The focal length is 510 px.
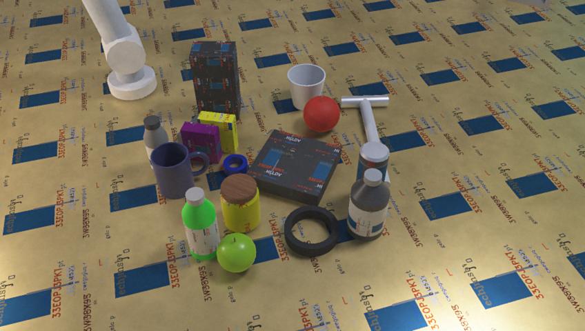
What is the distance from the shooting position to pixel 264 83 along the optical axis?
1.279 meters

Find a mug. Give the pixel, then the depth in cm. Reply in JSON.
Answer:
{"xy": [177, 174], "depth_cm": 96.5}

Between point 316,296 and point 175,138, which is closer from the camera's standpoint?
point 316,296

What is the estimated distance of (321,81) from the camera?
115.1 centimetres

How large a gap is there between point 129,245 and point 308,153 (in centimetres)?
39.0

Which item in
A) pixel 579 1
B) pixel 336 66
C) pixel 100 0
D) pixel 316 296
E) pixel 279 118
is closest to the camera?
pixel 316 296

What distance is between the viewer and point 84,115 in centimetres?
119.2

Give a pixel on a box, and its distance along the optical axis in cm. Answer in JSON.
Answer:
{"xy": [216, 76], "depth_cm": 109.5}

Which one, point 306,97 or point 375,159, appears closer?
point 375,159

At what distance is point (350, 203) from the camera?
0.901 meters

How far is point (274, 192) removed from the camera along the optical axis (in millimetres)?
1012

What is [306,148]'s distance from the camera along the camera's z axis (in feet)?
3.487

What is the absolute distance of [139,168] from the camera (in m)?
1.070

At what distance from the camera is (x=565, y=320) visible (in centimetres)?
82.6

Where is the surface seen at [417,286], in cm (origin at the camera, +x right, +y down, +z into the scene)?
(21.1, 20.5, 87.0)

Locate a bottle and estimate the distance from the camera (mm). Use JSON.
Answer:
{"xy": [368, 206], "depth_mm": 868}

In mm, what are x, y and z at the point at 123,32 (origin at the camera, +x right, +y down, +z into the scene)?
(-374, -295, 1134)

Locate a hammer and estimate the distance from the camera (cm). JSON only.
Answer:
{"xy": [368, 115], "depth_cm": 115.1}

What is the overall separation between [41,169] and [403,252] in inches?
29.54

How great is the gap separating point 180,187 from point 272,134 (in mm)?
229

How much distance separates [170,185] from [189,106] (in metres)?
0.295
